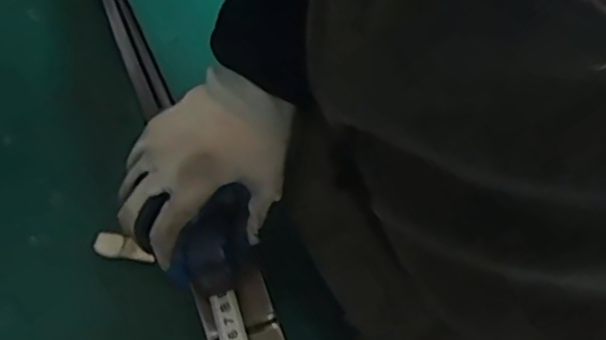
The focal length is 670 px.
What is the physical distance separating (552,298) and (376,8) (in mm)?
120

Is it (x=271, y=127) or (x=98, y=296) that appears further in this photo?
(x=98, y=296)

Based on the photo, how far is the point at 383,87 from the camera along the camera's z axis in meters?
0.24

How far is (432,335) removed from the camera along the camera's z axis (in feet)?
1.19

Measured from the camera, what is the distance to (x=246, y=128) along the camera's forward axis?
1.324 feet

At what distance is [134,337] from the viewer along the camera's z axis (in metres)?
0.52

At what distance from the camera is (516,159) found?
0.656 ft

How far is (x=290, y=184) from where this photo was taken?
1.403ft

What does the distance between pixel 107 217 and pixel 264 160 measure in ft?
0.67

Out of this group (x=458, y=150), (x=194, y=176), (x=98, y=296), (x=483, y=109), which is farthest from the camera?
(x=98, y=296)

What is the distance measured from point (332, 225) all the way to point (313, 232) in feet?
0.07

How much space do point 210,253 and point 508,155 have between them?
24.9 centimetres

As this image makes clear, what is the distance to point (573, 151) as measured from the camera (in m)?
0.18

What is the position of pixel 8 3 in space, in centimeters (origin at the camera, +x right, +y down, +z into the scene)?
(-27.8, -15.7, 64.4)

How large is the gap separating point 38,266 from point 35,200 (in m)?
0.06

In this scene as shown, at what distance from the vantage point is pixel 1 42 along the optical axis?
24.81 inches

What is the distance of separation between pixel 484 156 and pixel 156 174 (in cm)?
23.7

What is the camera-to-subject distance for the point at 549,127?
0.594ft

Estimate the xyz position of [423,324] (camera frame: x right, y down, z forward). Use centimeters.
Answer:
(6.7, 8.5, 36.2)

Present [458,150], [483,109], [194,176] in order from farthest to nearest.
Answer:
[194,176] > [458,150] > [483,109]

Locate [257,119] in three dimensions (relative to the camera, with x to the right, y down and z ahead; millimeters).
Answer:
(-27, -30, 405)

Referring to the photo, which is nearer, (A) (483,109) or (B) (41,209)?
(A) (483,109)

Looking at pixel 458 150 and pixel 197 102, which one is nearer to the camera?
pixel 458 150
